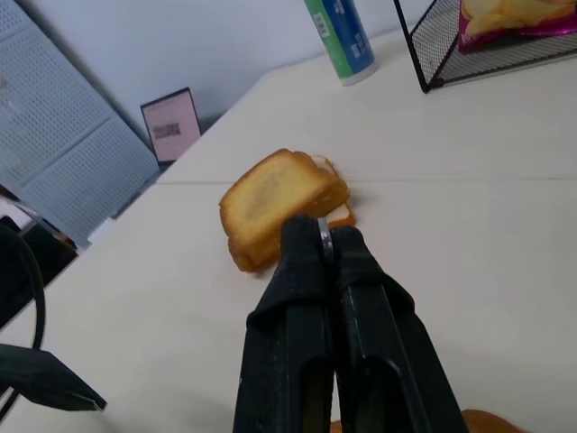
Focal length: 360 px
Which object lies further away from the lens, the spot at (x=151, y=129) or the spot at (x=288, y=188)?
the spot at (x=151, y=129)
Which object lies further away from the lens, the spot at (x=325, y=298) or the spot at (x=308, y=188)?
the spot at (x=308, y=188)
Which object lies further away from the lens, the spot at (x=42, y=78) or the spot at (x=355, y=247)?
the spot at (x=42, y=78)
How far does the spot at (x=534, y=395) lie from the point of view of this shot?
0.155 metres
